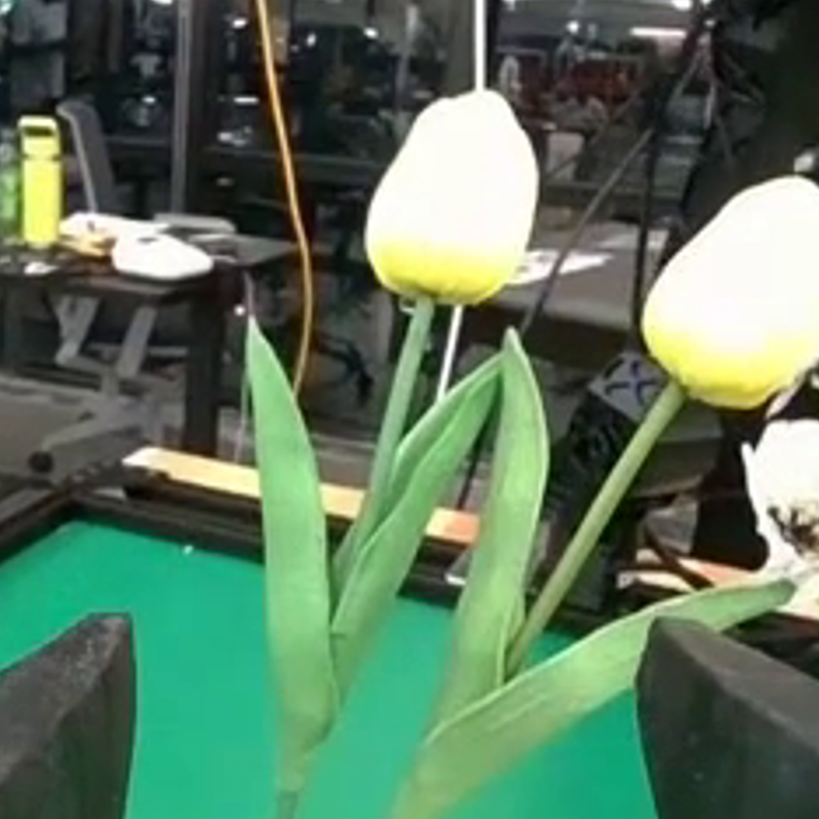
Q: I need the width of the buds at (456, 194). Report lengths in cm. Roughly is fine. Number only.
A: 4
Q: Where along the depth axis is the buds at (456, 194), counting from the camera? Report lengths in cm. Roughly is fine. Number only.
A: 24
